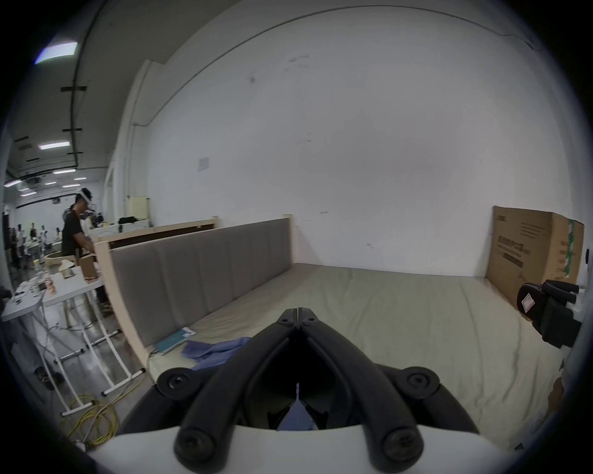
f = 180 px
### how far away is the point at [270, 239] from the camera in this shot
1058 mm

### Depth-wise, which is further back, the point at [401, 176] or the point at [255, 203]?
the point at [255, 203]

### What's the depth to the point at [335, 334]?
77 mm

